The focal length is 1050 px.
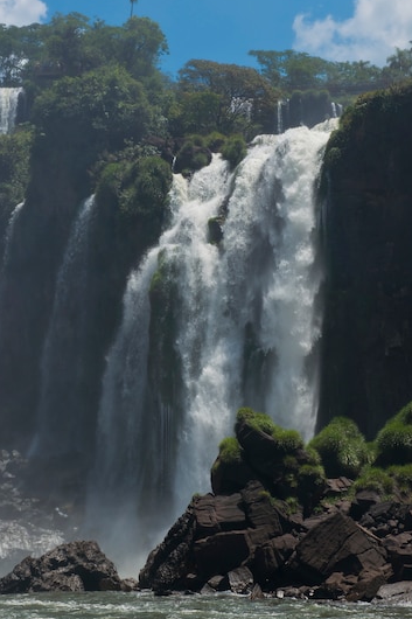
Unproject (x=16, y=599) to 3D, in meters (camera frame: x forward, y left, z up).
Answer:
(28.32, 5.08, -7.80)

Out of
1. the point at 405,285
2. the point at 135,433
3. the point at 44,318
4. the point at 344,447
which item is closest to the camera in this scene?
the point at 344,447

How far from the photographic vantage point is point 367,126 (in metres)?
43.7

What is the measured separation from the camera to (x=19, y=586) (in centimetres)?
3093

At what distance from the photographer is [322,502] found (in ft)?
101

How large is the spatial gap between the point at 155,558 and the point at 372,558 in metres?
7.10

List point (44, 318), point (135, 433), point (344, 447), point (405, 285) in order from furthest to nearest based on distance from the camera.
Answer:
point (44, 318), point (135, 433), point (405, 285), point (344, 447)

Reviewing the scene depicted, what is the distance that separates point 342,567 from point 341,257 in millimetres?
19092

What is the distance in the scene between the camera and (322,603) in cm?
2454

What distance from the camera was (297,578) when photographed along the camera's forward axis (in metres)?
26.6

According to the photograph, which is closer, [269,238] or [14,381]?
[269,238]

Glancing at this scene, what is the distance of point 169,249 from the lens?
162ft

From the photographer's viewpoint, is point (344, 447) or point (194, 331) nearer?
point (344, 447)

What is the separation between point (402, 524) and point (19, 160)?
47.4 meters

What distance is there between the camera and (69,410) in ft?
187

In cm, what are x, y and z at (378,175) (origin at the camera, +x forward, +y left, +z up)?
(4299, -708, 547)

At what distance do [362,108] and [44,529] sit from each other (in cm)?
2501

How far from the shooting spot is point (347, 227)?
142ft

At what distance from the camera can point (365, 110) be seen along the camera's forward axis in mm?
43750

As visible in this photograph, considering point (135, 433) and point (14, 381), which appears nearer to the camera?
point (135, 433)

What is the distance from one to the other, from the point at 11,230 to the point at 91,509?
19.6m

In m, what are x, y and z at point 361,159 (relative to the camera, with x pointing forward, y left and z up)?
(43.56, -6.44, 6.22)

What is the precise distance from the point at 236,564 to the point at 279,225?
20.8 meters
